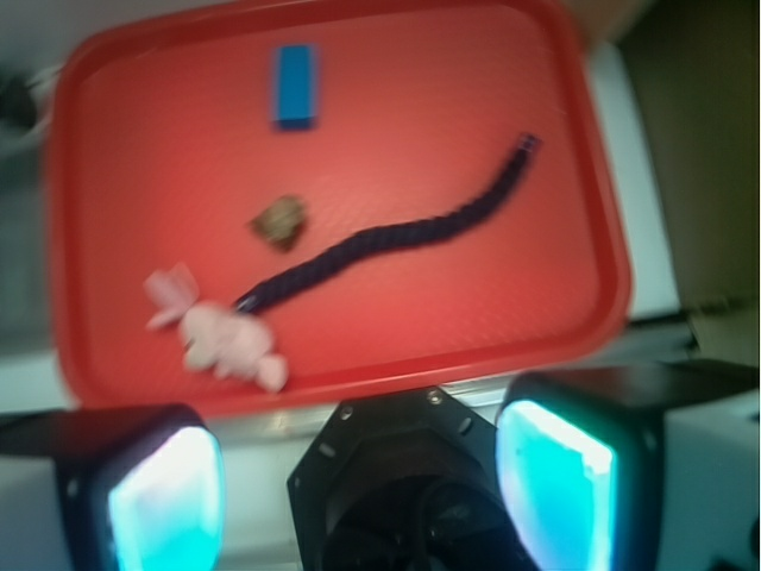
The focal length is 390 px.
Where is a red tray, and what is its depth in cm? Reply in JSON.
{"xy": [170, 155], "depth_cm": 29.4}
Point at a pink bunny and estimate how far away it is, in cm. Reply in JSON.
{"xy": [222, 338], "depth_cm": 26.8}
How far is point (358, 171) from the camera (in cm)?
29.2
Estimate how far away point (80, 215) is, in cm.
29.1
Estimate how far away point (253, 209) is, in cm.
29.0
